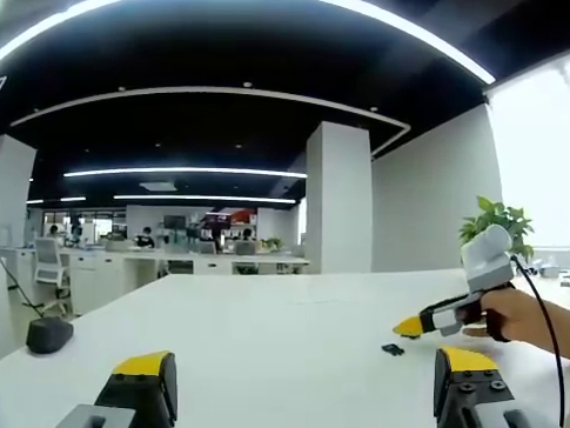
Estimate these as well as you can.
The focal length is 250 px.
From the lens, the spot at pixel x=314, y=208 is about 3282mm away.
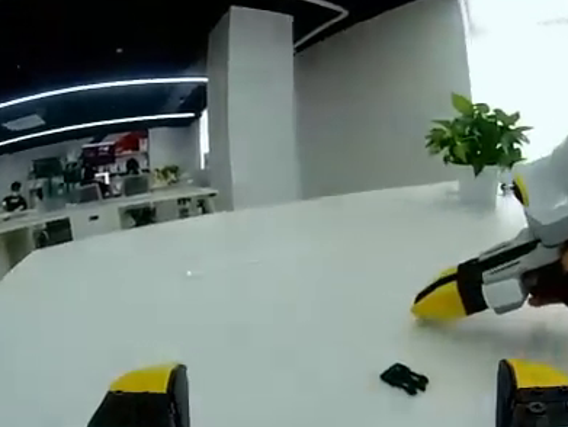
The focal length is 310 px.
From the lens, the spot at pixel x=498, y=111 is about 798mm away.
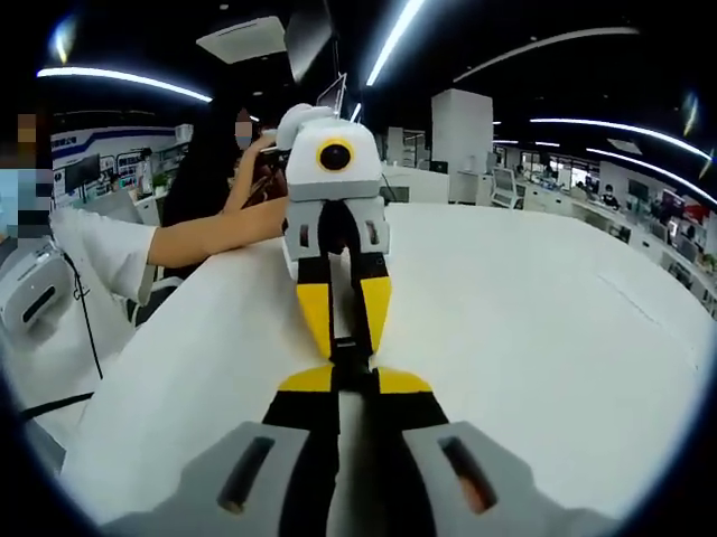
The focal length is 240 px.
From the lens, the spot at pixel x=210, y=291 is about 207mm away.
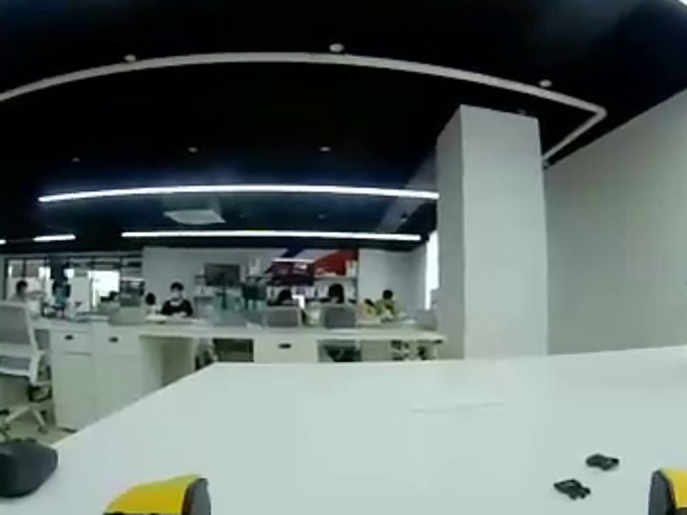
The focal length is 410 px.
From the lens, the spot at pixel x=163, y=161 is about 4558mm away.
